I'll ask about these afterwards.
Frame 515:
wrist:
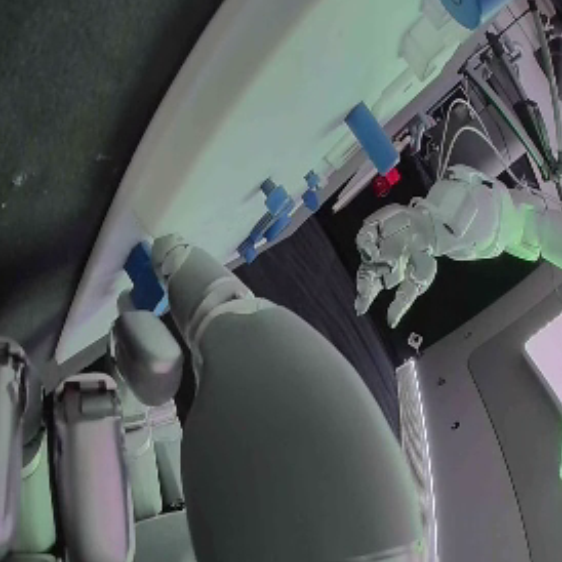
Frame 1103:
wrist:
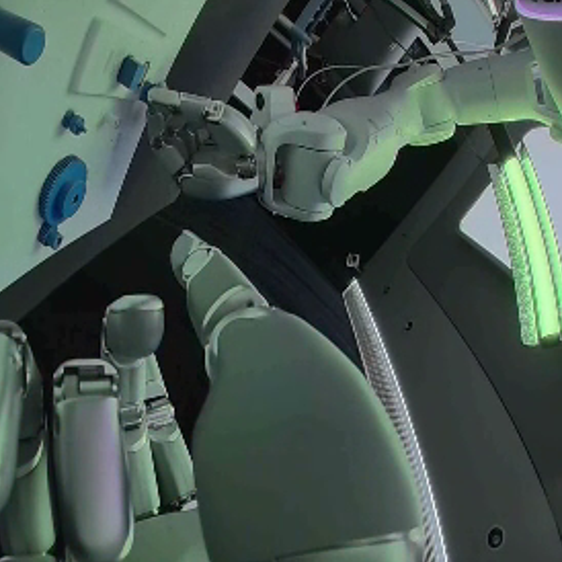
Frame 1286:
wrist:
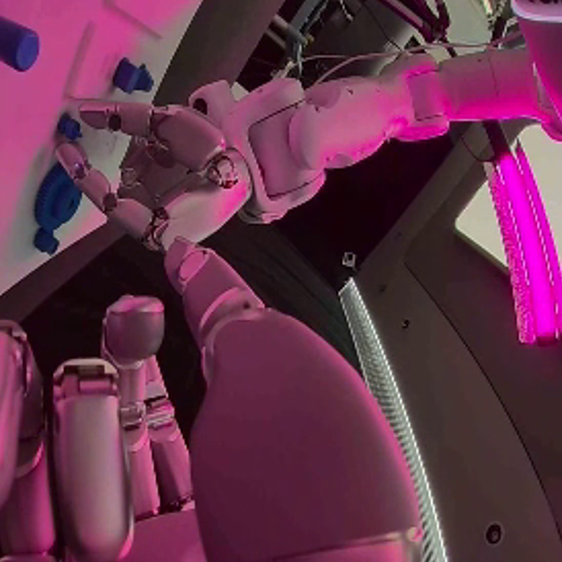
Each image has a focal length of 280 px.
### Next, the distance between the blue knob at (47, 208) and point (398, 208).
331.8 cm

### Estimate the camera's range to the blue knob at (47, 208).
18.9 cm

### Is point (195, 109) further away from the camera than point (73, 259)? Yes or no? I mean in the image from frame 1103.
no

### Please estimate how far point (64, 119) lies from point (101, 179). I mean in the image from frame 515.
2.9 cm

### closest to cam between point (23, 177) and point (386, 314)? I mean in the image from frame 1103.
point (23, 177)

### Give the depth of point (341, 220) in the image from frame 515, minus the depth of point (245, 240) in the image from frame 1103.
54.6 cm

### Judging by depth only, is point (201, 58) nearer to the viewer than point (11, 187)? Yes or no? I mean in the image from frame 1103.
no

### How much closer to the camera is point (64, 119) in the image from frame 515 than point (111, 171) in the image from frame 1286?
25.7 cm

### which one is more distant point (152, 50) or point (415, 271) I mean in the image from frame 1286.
point (415, 271)

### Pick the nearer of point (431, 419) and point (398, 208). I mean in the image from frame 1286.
point (431, 419)

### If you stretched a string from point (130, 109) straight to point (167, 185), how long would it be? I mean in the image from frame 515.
2.4 cm

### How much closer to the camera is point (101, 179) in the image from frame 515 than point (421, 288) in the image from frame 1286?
219.2 cm

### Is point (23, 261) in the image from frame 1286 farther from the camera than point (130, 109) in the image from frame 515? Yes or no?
yes

